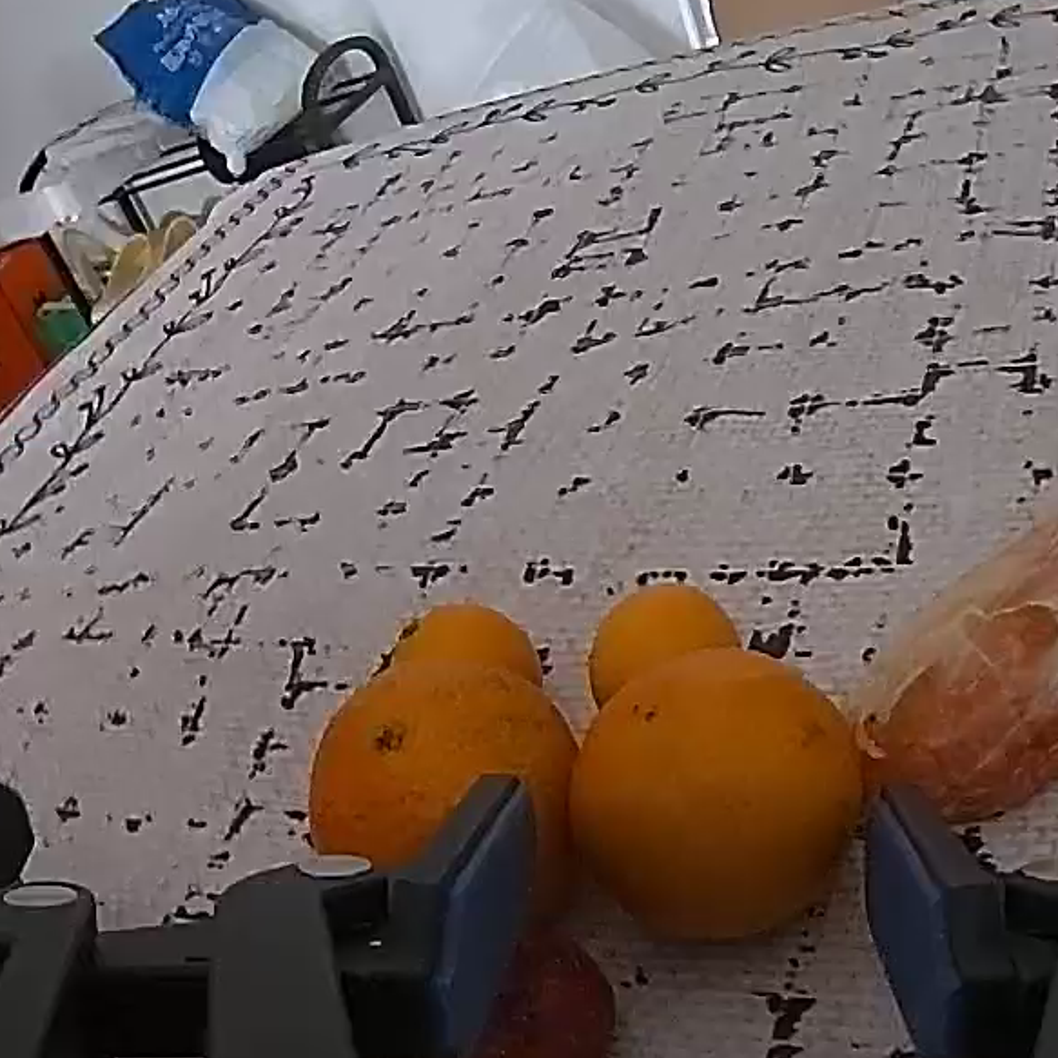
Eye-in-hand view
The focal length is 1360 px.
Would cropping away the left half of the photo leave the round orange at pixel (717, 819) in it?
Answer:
Yes
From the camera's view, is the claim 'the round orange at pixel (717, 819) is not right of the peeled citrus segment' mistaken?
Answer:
No
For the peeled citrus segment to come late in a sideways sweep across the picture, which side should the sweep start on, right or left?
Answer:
Left
